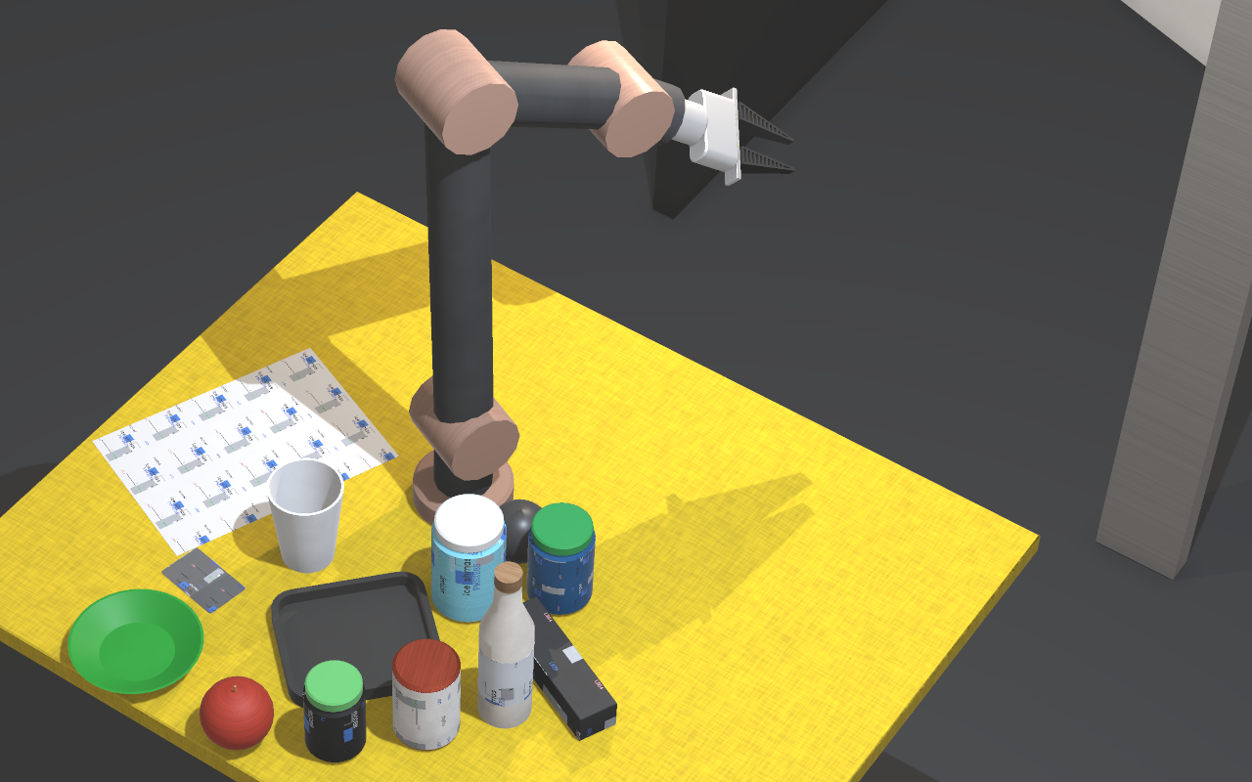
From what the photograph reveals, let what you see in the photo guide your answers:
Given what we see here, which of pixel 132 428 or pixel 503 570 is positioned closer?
pixel 503 570

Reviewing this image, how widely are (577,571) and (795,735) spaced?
305 millimetres

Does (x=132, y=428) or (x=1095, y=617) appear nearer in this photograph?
(x=132, y=428)

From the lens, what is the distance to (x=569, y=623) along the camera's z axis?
362.4 centimetres

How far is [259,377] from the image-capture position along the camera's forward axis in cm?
386.5

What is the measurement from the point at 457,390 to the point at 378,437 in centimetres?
27.1

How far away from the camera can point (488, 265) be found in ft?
11.308

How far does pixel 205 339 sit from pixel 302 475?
0.345m

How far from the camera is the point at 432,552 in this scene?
3.567 metres

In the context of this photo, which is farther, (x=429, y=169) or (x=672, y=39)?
(x=672, y=39)

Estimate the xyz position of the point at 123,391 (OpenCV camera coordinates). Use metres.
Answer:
(-0.797, 0.001, 5.062)

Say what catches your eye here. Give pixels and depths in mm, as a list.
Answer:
- can [425, 694]: 3415 mm
- card [203, 580]: 3642 mm

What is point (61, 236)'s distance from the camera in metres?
5.298

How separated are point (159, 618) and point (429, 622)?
0.304m

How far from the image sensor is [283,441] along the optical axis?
379.5 centimetres

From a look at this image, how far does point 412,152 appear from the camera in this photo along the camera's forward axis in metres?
5.479

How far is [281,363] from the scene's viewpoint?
3.884 meters

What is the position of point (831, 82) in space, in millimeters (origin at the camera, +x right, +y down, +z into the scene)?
(365, -547, 5653)
